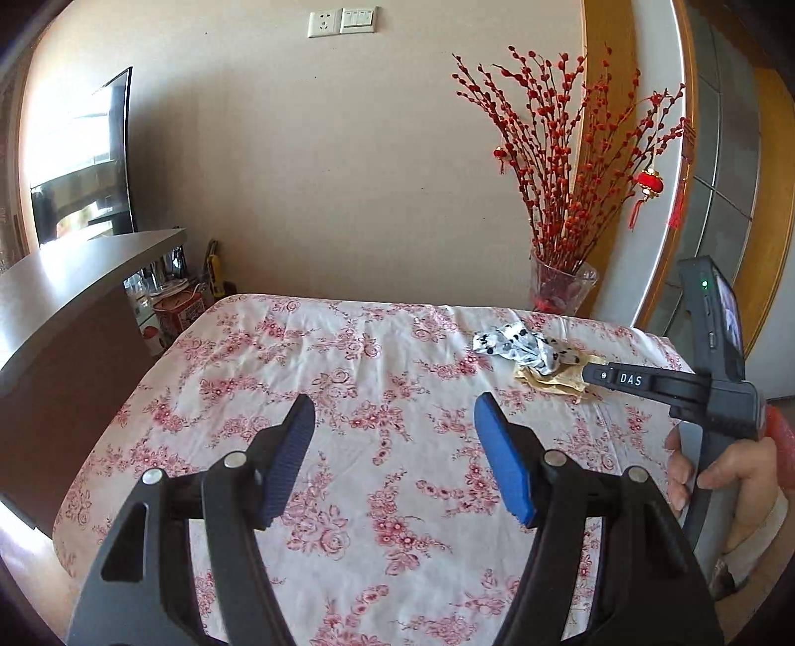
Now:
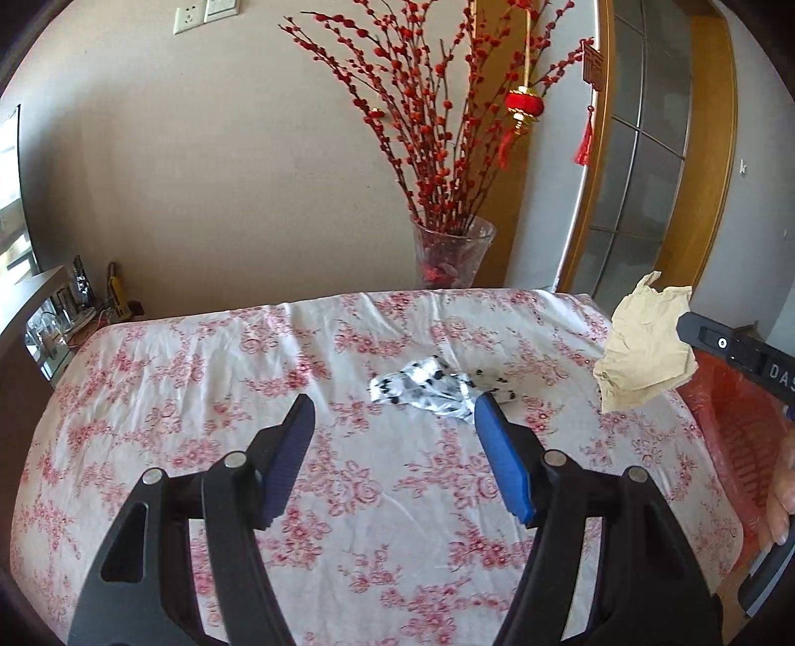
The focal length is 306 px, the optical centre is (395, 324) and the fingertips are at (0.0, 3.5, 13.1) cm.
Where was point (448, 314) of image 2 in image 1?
[572, 336]
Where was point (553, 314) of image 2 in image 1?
[643, 349]
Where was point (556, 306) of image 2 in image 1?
[646, 343]
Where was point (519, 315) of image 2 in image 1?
[620, 345]
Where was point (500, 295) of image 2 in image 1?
[607, 327]
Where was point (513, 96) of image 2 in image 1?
[645, 176]
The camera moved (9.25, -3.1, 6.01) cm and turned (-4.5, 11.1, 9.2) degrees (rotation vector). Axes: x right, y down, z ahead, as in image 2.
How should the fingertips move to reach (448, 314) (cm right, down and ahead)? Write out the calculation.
Match in image 1: (572, 336)
Lens distortion: too large to triangulate
Estimated depth ≈ 29.8 cm
Right of the camera = (x - centre x) × depth / focal length = (448 - 395) × 29.8 / 306 = 5.2 cm
Down from the camera = (y - centre y) × depth / focal length = (314 - 324) × 29.8 / 306 = -1.0 cm
Offset = (right, down, depth) - fingertips = (5.2, -1.0, 29.8) - (0.0, 3.5, 13.1) = (5.2, -4.5, 16.7) cm
Between the fingers? no
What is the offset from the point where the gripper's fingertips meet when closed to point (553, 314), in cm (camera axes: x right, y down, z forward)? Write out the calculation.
Match in image 1: (643, 349)
Lens distortion: too large to triangulate
Estimated depth ≈ 31.3 cm
Right of the camera ≈ 17.9 cm
Down from the camera ≈ -1.1 cm
Offset = (right, down, depth) - fingertips = (17.9, -1.1, 31.3) - (0.0, 3.5, 13.1) = (17.9, -4.6, 18.2) cm
Between the fingers? no
